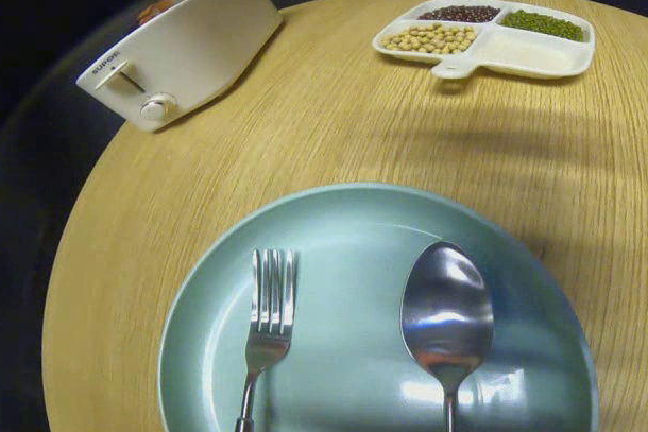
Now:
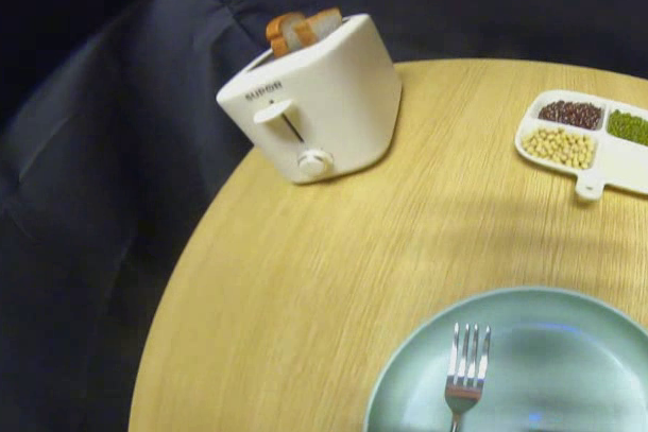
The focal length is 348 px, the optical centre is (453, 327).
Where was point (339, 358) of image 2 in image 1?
[159, 311]
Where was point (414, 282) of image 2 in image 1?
[230, 209]
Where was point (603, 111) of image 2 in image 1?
[501, 11]
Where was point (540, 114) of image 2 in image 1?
[418, 16]
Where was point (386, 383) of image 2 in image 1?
[172, 338]
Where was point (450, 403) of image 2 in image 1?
[249, 359]
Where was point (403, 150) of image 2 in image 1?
[257, 76]
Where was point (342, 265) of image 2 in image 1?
[170, 204]
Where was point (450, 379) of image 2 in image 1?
[249, 326]
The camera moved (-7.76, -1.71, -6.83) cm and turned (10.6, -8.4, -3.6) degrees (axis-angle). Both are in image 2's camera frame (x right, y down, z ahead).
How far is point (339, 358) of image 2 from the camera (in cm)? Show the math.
Same point in image 1: (159, 311)
Lens distortion: too large to triangulate
Depth ≈ 26.6 cm
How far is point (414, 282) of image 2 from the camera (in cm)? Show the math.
Same point in image 1: (230, 209)
Lens distortion: too large to triangulate
Depth ≈ 27.6 cm
